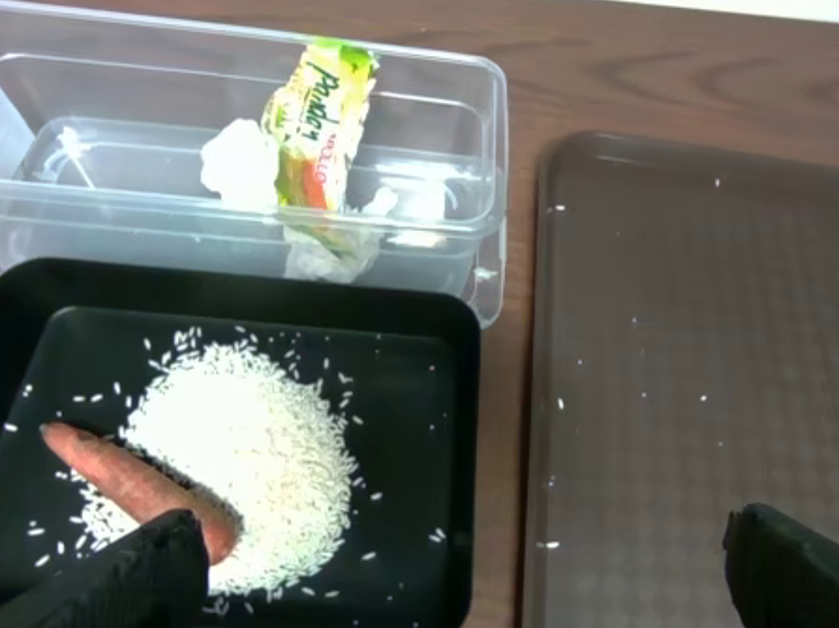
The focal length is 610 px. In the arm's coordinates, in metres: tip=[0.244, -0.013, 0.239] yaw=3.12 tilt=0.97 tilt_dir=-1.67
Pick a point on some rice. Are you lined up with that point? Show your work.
Rice: pixel (263, 445)
Spot straight below the gripper: (398, 621)
Error right in the image ≈ -0.082 m
Error up in the image ≈ 0.089 m
Image right, in the arm's axes = (cos(yaw), sin(yaw)) = (cos(3.12), sin(3.12)) = (-1.000, 0.022)
Image up, in the arm's axes = (-sin(yaw), cos(yaw)) = (-0.022, -1.000)
Move = error right * image right + error up * image up = -0.082 * (-1.000, 0.022) + 0.089 * (-0.022, -1.000) = (0.080, -0.091) m
Goal = tip + move = (0.244, -0.013) + (0.080, -0.091) = (0.324, -0.104) m
Length of the move = sqrt(0.080^2 + (-0.091)^2) = 0.121 m
Lined up (within 0.02 m)? 0.121 >= 0.02, so no
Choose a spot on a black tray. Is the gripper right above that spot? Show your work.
Black tray: pixel (411, 390)
Spot straight below the gripper: (398, 621)
Error right in the image ≈ 0.000 m
Error up in the image ≈ 0.127 m
Image right, in the arm's axes = (cos(yaw), sin(yaw)) = (cos(3.12), sin(3.12)) = (-1.000, 0.022)
Image up, in the arm's axes = (-sin(yaw), cos(yaw)) = (-0.022, -1.000)
Move = error right * image right + error up * image up = 0.000 * (-1.000, 0.022) + 0.127 * (-0.022, -1.000) = (-0.003, -0.127) m
Goal = tip + move = (0.244, -0.013) + (-0.003, -0.127) = (0.241, -0.140) m
Length of the move = sqrt((-0.003)^2 + (-0.127)^2) = 0.127 m
Lined up (within 0.02 m)? 0.127 >= 0.02, so no
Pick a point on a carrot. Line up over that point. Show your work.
Carrot: pixel (139, 482)
Spot straight below the gripper: (398, 621)
Error right in the image ≈ -0.136 m
Error up in the image ≈ 0.060 m
Image right, in the arm's axes = (cos(yaw), sin(yaw)) = (cos(3.12), sin(3.12)) = (-1.000, 0.022)
Image up, in the arm's axes = (-sin(yaw), cos(yaw)) = (-0.022, -1.000)
Move = error right * image right + error up * image up = -0.136 * (-1.000, 0.022) + 0.060 * (-0.022, -1.000) = (0.135, -0.063) m
Goal = tip + move = (0.244, -0.013) + (0.135, -0.063) = (0.379, -0.076) m
Length of the move = sqrt(0.135^2 + (-0.063)^2) = 0.149 m
Lined up to begin with (within 0.02 m)? 0.149 >= 0.02, so no
